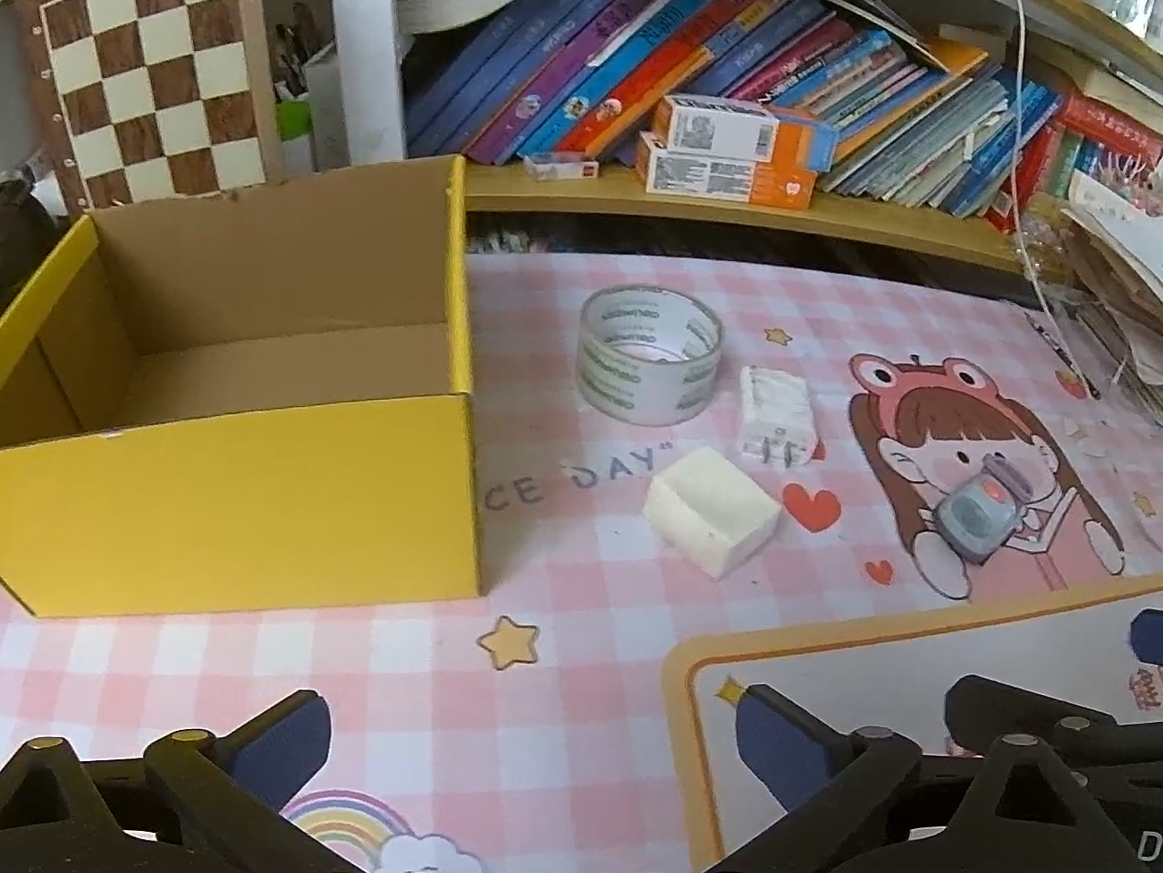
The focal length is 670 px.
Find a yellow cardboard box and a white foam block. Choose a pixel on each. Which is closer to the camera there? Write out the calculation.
Yellow cardboard box: at (265, 446), depth ≈ 20.4 cm
White foam block: at (703, 503), depth ≈ 29.4 cm
Depths: 20.4 < 29.4
Closer to the camera: yellow cardboard box
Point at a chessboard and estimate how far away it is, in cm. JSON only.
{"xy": [146, 91], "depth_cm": 26.8}
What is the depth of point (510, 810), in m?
0.23
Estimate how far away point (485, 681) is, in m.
0.27
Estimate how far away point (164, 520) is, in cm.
22.5
